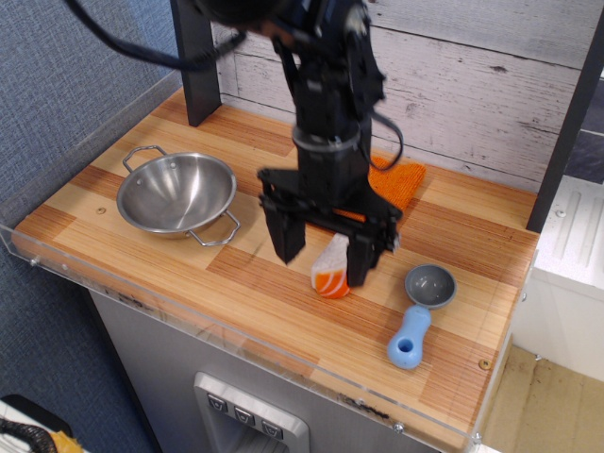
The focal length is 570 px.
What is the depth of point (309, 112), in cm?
32.1
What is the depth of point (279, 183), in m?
0.373
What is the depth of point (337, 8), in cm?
26.5
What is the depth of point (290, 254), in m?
0.410
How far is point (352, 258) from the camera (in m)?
0.367
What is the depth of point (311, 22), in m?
0.257
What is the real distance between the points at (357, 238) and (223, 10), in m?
0.175
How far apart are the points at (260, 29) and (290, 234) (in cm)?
17.1
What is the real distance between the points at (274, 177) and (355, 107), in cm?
8.9
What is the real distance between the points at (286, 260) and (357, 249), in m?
0.067
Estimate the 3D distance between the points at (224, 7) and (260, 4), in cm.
1.4
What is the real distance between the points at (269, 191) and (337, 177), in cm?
6.7
